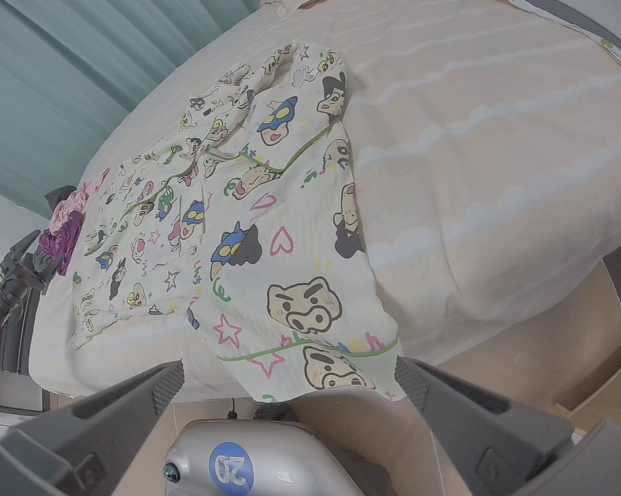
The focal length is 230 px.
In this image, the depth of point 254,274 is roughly 0.175 meters.
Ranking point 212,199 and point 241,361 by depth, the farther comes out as point 212,199.
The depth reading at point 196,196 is 0.250 meters.
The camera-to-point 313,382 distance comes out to 0.142 meters.
